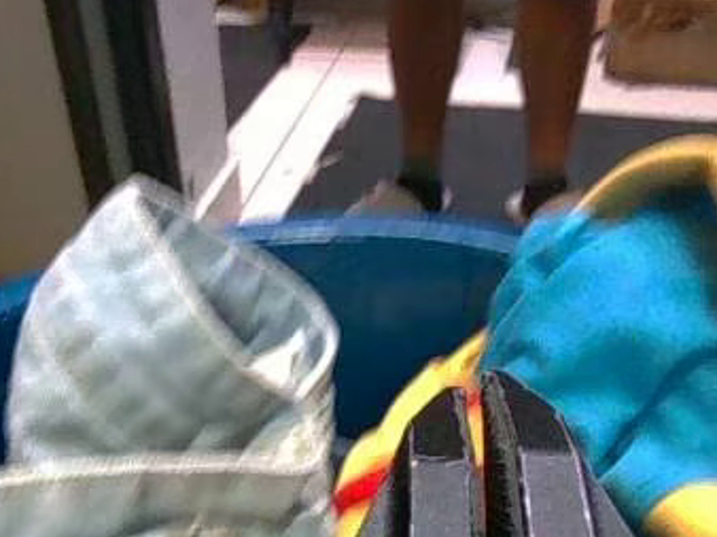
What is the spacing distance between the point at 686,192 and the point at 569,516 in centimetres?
22.9

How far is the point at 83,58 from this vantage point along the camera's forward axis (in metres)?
1.01

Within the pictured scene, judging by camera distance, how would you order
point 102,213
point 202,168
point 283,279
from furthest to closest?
1. point 202,168
2. point 283,279
3. point 102,213

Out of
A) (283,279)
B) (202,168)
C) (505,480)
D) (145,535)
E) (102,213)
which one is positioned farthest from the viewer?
(202,168)

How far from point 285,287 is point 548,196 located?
1.12m

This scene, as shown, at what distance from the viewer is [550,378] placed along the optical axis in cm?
28.0

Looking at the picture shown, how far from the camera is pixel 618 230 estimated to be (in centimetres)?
28.8

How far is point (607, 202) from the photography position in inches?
11.77

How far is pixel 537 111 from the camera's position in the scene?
133.1 cm

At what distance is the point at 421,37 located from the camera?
127.0cm

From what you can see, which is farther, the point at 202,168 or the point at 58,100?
the point at 202,168

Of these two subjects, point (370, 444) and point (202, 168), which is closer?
point (370, 444)

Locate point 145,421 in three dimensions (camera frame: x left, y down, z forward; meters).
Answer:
(0.061, 0.044, 0.246)

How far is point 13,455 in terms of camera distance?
247mm

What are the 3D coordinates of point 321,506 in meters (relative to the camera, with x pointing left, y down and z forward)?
(0.012, 0.072, 0.260)

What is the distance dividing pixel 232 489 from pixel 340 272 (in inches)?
5.00

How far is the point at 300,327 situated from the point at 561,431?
0.24m

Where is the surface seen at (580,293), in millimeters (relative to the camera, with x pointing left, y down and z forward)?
(-72, 9, 283)

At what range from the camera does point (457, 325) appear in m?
0.35

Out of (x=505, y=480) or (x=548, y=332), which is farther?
(x=548, y=332)

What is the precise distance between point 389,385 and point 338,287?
48 mm

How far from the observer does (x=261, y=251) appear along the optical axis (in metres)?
0.34

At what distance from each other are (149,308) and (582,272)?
0.14m
